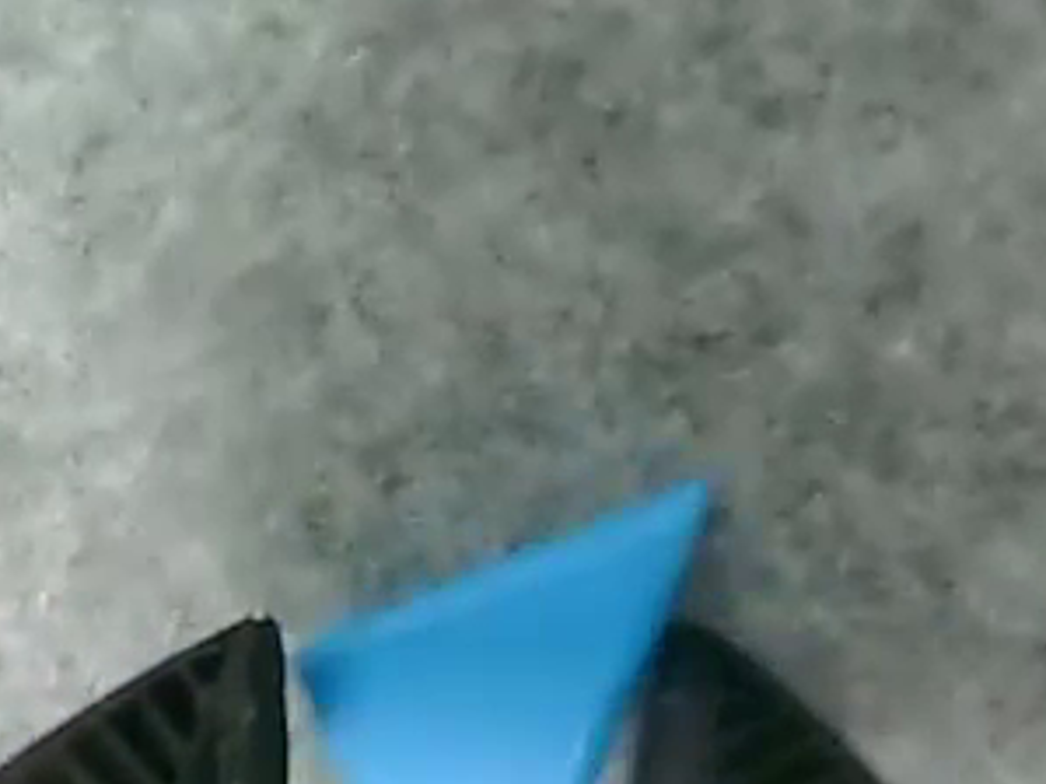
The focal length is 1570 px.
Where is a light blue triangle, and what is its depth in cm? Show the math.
Pixel: (484, 757)
Opposite edges: (308, 651), (596, 769)
Size in pixels = sqrt((596 - 308)**2 + (769 - 651)**2) = 311 px
True size ~ 2.3 cm
Distance = focal length * true size / size in pixels = 1570 * 2.3 / 311 = 11.6 cm
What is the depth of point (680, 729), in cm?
11.2
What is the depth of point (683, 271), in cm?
11.6
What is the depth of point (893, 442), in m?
0.12
